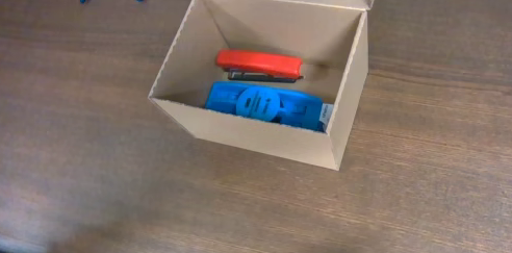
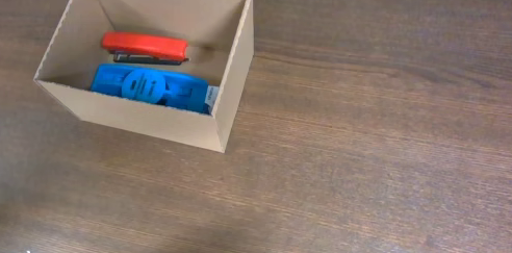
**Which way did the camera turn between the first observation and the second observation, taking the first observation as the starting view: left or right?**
right

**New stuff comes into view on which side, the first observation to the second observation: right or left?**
right

